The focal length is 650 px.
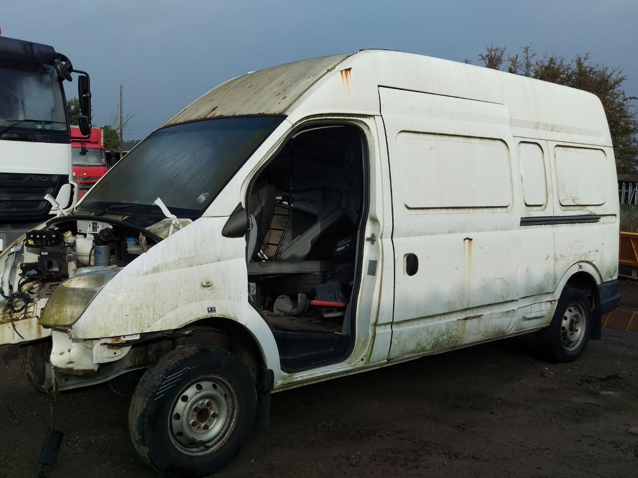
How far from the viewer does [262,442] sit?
13.8ft

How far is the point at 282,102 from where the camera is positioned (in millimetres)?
4222

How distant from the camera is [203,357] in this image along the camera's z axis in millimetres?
3568

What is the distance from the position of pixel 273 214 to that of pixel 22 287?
1.98m

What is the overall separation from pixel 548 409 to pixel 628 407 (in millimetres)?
678

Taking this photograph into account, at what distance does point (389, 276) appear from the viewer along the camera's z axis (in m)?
4.47

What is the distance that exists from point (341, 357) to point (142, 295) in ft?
5.12

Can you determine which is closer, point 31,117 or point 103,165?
point 31,117

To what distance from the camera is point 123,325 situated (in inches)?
132

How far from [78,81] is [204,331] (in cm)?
512

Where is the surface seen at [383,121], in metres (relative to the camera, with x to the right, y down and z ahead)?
(0.45, -0.83, 4.56)

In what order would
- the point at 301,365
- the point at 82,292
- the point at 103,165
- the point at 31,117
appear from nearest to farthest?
1. the point at 82,292
2. the point at 301,365
3. the point at 31,117
4. the point at 103,165

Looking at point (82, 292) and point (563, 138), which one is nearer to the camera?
point (82, 292)

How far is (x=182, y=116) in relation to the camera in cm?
517

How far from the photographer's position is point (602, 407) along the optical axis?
5178 millimetres

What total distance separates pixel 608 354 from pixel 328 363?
12.9 feet

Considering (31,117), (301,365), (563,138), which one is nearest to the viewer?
(301,365)

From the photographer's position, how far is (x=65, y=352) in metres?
3.42

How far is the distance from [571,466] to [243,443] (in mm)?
2046

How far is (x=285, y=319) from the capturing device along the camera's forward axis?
484 cm

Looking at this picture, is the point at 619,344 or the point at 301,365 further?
the point at 619,344

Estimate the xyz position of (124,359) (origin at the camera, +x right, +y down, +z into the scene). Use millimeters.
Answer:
(-1098, 680, 3611)

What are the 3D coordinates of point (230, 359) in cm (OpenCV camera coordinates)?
(-51, 69, 368)
